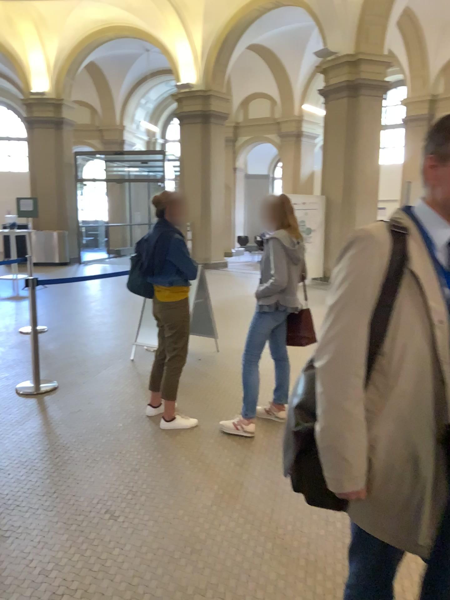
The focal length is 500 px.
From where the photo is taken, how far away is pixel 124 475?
2896mm

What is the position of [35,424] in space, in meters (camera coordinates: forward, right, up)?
(3.58, -1.36, -0.90)

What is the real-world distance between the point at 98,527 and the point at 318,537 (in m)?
1.06

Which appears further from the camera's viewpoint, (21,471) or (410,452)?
(21,471)

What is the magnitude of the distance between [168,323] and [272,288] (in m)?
0.75

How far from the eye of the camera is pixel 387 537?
1245 mm

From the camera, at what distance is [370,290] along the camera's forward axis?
3.86 feet

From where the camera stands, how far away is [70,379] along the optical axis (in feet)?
14.8

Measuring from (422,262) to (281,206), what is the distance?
2.20 metres

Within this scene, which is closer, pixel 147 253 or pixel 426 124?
pixel 426 124

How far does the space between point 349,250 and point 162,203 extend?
2285 mm

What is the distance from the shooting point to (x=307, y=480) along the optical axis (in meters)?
1.38

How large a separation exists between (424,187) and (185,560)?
1.83m

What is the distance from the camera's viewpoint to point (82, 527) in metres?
2.42

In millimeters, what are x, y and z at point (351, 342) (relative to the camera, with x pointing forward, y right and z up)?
(1170, 293, -103)

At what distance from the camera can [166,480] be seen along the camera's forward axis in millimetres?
2850

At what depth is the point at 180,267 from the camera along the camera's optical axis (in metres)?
3.39

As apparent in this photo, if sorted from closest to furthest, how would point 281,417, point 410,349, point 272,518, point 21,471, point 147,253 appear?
1. point 410,349
2. point 272,518
3. point 21,471
4. point 147,253
5. point 281,417

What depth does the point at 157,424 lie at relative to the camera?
3576mm

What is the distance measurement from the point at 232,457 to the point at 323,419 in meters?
2.08

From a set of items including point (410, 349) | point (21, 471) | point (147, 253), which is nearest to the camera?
point (410, 349)

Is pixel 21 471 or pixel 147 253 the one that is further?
pixel 147 253

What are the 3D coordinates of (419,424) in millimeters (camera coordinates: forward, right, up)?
(1181, 456, -297)
